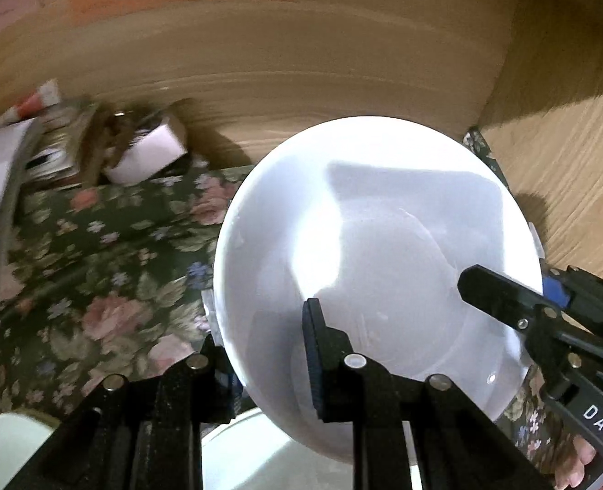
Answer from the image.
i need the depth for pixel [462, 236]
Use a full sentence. From the look of it, pixel [462, 236] is 136 mm from the camera.
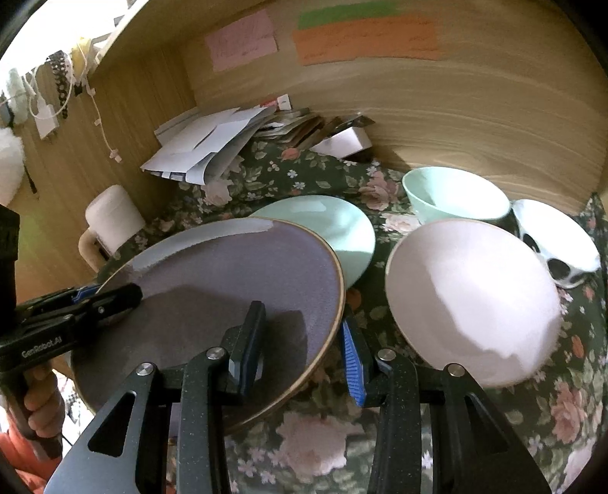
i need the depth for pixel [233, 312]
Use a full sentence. From the look of it, pixel [233, 312] is 134 mm from the camera.
